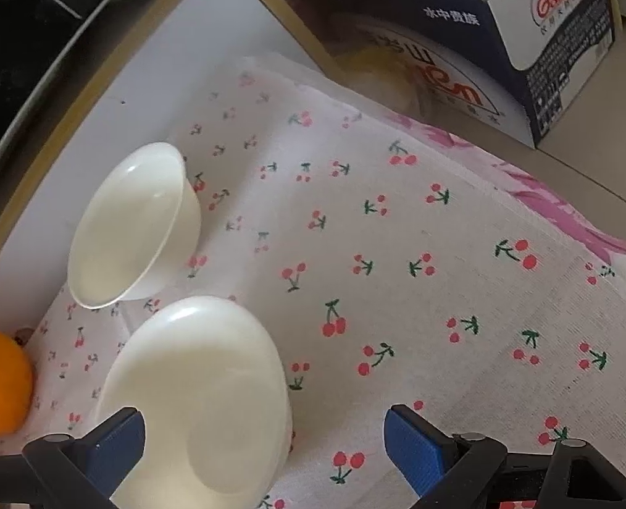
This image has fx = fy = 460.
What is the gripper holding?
The gripper isn't holding anything.
Estimate the camera's range to the surface at (225, 227).
29 cm
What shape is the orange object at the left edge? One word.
Round
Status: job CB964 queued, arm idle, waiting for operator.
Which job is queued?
CB964
Relative to the surface at (37, 110), how far back does the carton at (529, 37) sit?
6 cm
Taking depth into account, what's the distance between the wide bowl at (201, 407) and the smaller bowl at (134, 225)?
15 cm
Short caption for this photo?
White bowls on a patterned tablecloth
Tell me how far into the scene the wide bowl at (201, 407) sits, measured from the camera.
23 cm
